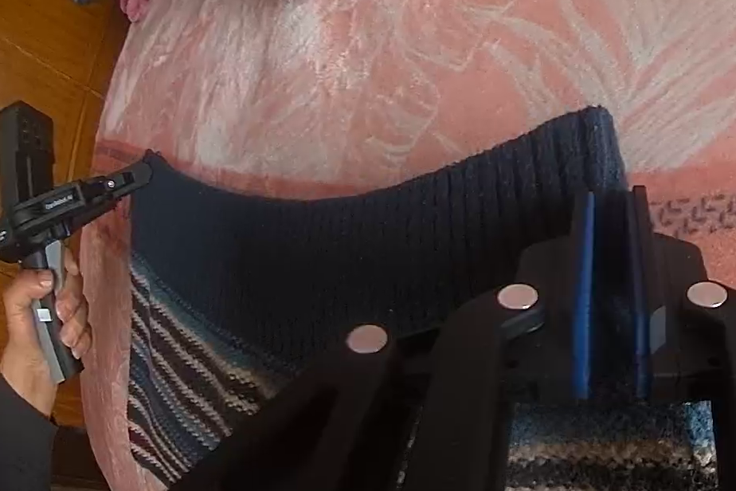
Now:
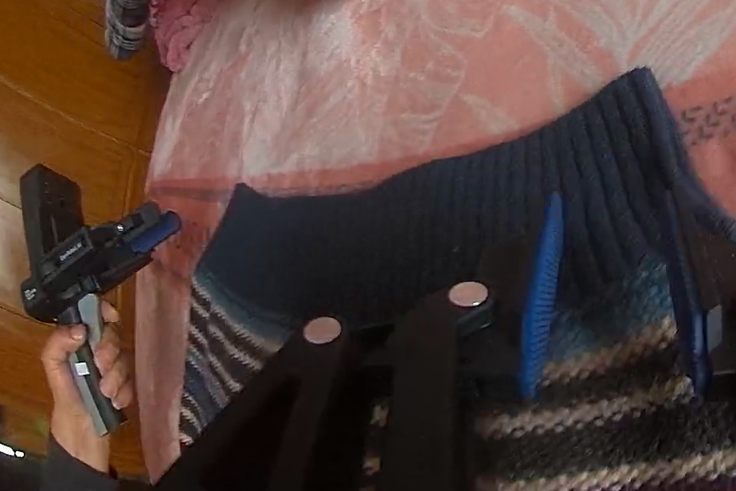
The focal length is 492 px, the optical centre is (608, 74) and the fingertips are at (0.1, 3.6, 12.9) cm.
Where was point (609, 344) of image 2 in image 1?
[562, 441]
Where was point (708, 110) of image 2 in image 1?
[696, 204]
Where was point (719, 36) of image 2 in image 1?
[717, 125]
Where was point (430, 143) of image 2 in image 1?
[396, 177]
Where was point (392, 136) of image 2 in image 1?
[355, 159]
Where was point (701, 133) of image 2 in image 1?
[685, 226]
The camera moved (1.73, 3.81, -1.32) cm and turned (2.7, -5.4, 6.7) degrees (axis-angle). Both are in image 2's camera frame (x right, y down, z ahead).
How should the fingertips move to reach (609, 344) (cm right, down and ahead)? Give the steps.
Match in image 1: (562, 441)
Lens distortion: too large to triangulate
Depth by eye: about 13.9 cm
Right of the camera: about 0.0 cm
Down from the camera: about 8.5 cm
From the fingertips = (right, down, depth) - fingertips = (0.0, 8.5, 13.9) - (0.1, 3.6, 12.9) = (-0.1, 4.9, 1.0) cm
Would the fingertips close on that exact spot? no
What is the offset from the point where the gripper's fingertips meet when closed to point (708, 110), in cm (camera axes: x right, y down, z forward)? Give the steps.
Match in image 1: (696, 204)
Lens distortion: small
Corrected for the turn = (696, 204) rotated by (-2.7, 5.4, -6.7) degrees = (763, 218)
Shift in y = 218 - 110 = 108 px
Pixels from centre = 218 - 74 = 144 px
Depth = (focal length * move down - pixels from centre * move ahead) / shift = (492 * 3.81 - 144 * (-1.32)) / 108 = (1874.52 - (-190.08)) / 108 = 2064.6 / 108 = 19.1 cm
Right of the camera = (x - centre x) * depth / focal length = (708 - 608) * 19.1 / 492 = 3.9 cm
Down from the camera = (y - centre y) * depth / focal length = (110 - 74) * 19.1 / 492 = 1.4 cm
From the fingertips = (right, down, depth) - fingertips = (3.9, 1.4, 19.1) - (0.1, 3.6, 12.9) = (3.8, -2.2, 6.2) cm
Would the fingertips close on that exact spot? no
